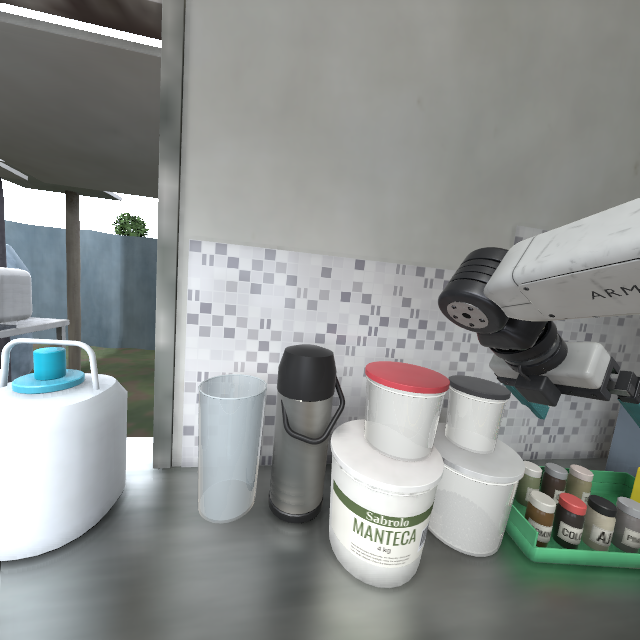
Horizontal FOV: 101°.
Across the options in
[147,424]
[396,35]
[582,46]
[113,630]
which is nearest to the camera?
[113,630]

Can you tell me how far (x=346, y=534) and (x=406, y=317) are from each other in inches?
20.66

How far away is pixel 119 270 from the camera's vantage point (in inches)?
186.02

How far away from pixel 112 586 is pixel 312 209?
82.5 centimetres

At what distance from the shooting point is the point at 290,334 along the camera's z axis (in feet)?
2.315

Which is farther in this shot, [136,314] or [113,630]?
[136,314]

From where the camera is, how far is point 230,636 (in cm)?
37.9

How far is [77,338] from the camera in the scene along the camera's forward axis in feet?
9.620

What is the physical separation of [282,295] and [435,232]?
1.525 ft

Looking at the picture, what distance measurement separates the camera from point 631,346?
902 mm

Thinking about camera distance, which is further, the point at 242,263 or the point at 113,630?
the point at 242,263

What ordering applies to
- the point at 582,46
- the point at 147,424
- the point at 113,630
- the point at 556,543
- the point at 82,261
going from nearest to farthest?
1. the point at 113,630
2. the point at 556,543
3. the point at 582,46
4. the point at 147,424
5. the point at 82,261

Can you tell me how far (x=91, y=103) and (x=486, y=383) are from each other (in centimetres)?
145.9

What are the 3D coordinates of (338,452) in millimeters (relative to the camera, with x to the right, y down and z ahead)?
(35, 249, 492)

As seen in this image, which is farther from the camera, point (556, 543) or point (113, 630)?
point (556, 543)

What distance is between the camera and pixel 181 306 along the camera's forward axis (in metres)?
0.656

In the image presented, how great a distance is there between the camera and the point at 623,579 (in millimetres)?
515

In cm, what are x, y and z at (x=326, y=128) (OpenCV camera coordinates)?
(1.6, -48.1, 65.7)

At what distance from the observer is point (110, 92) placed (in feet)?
2.666

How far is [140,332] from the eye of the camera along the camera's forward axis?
490.2 cm

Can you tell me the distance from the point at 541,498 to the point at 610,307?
2.001 feet

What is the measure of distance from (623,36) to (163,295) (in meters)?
1.470

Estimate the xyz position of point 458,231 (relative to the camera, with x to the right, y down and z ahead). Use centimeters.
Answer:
(39.7, -25.3, 74.9)
